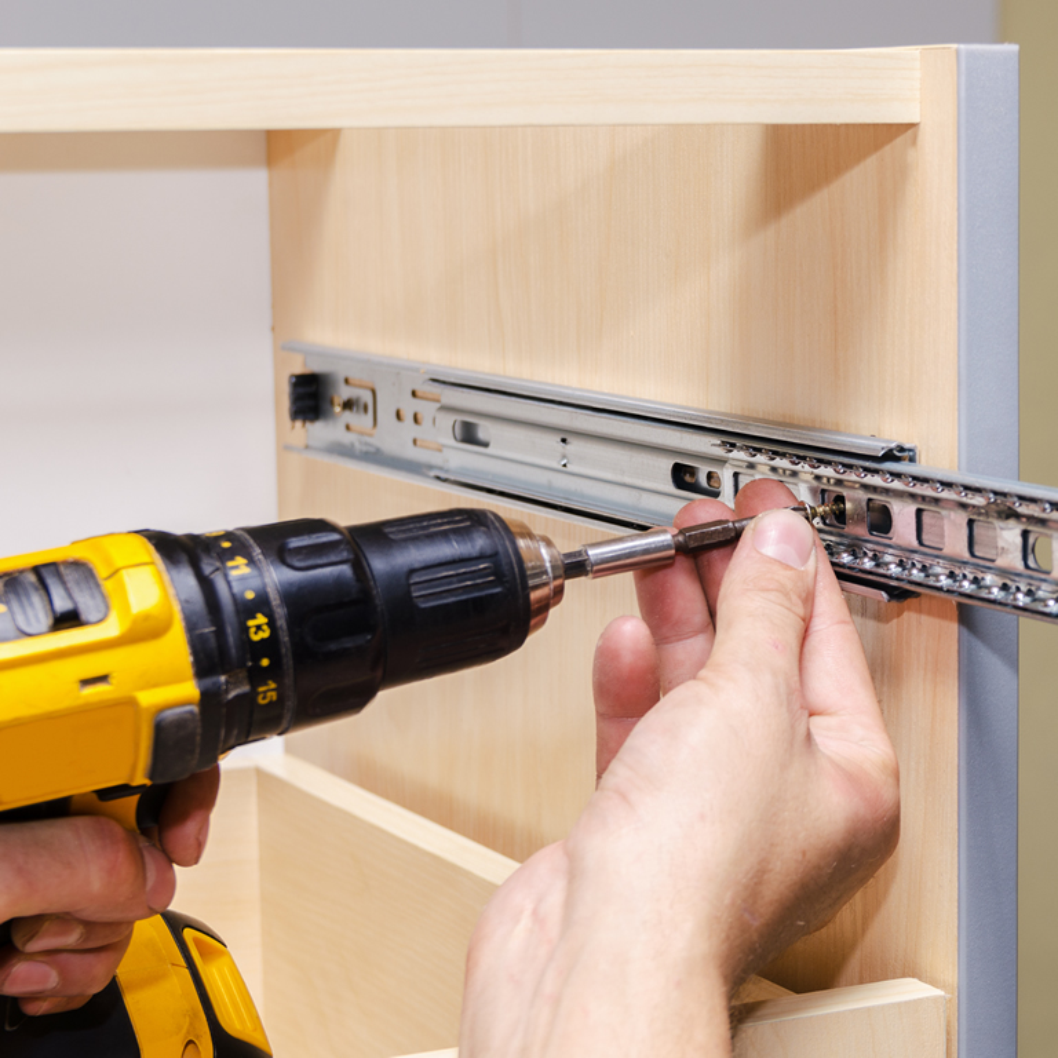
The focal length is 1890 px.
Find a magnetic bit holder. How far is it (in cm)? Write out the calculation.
Location: (667, 546)
Endpoints: (565, 568), (841, 504)
Apparent span = sqrt((841 - 565)^2 + (568 - 504)^2) = 283 px
Actual span: about 9.0 cm
Depth = focal length * actual span / apparent span = 1890 * 9.0 / 283 = 60.1 cm
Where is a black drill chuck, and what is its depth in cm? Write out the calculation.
Location: (343, 617)
Endpoints: (194, 659), (558, 555)
Apparent span = sqrt((558 - 194)^2 + (659 - 555)^2) = 379 px
Actual span: about 11.5 cm
Depth = focal length * actual span / apparent span = 1890 * 11.5 / 379 = 57.3 cm
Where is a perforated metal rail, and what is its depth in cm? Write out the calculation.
Location: (683, 464)
Endpoints: (292, 387), (1053, 547)
Apparent span = sqrt((1053 - 292)^2 + (547 - 387)^2) = 778 px
Actual span: about 27.8 cm
Depth = focal length * actual span / apparent span = 1890 * 27.8 / 778 = 67.5 cm
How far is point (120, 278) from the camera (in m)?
0.930
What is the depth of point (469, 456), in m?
0.790
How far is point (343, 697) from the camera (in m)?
0.579
